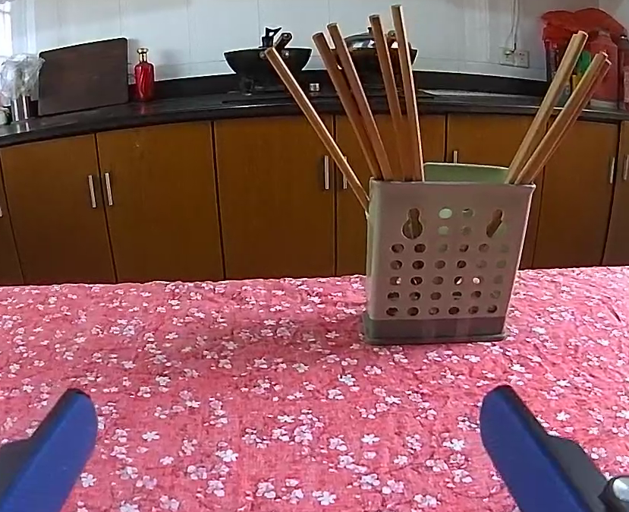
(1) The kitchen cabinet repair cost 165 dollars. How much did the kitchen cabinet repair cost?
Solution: The kitchen cabinet repair cost 165 dollars.
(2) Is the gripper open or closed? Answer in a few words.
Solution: It is open.
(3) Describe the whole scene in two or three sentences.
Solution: A holder with round holes and wooden chopsticks in it stands on a surface covered with a red floral cloth. Behind it is a kitchen with brown cabinets and a dark counter, where pans, a red bottle and other items sit.
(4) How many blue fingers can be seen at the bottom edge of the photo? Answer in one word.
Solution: Two
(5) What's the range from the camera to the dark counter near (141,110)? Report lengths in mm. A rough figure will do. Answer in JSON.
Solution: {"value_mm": 1473}
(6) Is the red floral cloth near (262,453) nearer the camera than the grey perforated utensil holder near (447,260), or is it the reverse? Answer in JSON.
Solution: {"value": "red floral cloth"}
